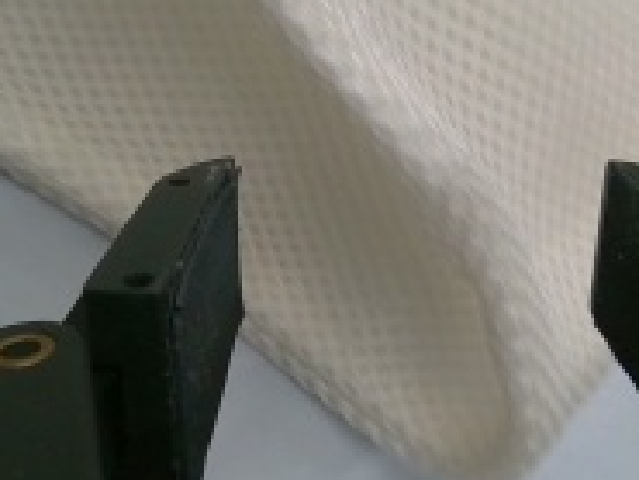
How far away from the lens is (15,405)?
6.4 cm

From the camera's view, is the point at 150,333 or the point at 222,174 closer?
the point at 150,333

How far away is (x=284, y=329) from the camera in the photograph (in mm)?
184

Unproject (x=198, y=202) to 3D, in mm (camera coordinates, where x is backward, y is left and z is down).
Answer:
(-95, 15, -5)

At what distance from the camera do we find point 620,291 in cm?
9.9

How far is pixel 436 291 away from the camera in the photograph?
184mm

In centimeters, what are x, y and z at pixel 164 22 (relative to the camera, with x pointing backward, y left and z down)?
(-18.6, 3.9, -5.4)

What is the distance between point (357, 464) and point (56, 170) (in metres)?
0.099

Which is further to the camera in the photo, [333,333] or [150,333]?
[333,333]

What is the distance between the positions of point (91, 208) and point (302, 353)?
6.1 centimetres

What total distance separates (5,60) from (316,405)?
11.3 centimetres

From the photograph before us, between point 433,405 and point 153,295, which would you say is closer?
point 153,295

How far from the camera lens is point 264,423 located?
174 millimetres

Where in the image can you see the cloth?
(357, 53)

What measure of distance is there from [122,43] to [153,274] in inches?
4.93

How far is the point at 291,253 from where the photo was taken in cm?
18.9

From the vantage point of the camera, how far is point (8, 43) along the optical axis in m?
0.184

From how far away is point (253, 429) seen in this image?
17.3 cm
